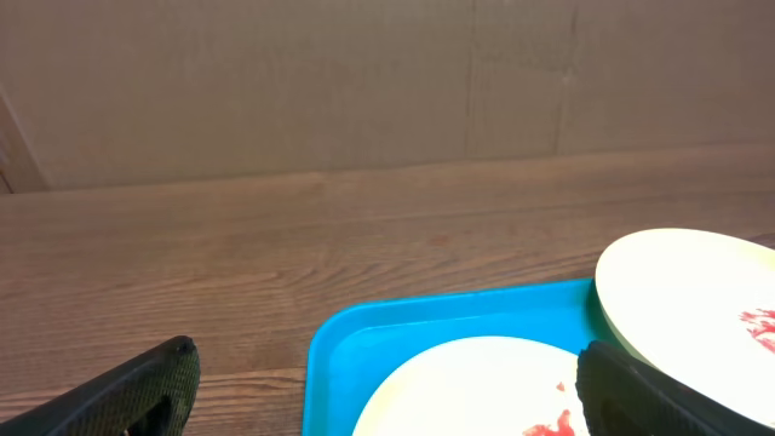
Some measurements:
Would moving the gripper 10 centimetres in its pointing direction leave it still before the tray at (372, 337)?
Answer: yes
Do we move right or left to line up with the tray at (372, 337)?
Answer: left
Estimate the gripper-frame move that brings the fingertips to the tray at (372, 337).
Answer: left: 1.4 centimetres / down: 15.3 centimetres / forward: 17.3 centimetres
